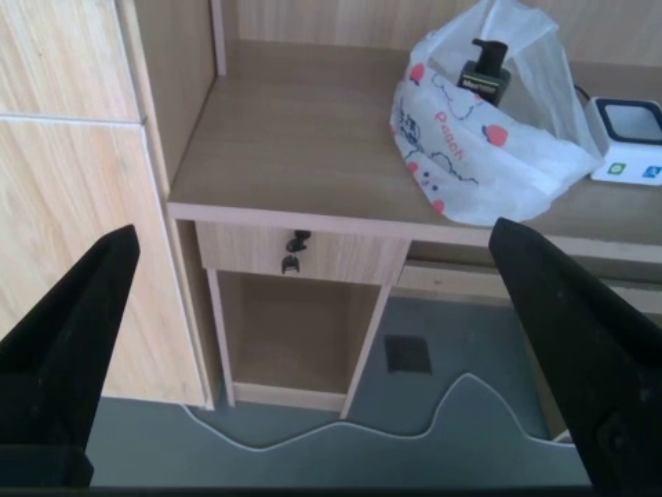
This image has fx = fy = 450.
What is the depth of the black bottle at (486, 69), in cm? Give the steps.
Physical size ≈ 5.7 cm
Edges: (467, 62), (509, 78)
Size in the image = √((509 − 467)² + (78 − 62)²) = 45 px
Depth = focal length × physical size ÷ size in the image = 450 × 5.7 ÷ 45 = 57.0 cm
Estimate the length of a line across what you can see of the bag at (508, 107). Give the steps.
Physical size ≈ 22.6 cm
Edges: (398, 145), (573, 86)
Size in the image = √((573 − 398)² + (145 − 86)²) = 185 px
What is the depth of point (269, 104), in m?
0.673
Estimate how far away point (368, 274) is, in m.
0.620
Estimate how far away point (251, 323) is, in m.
1.028
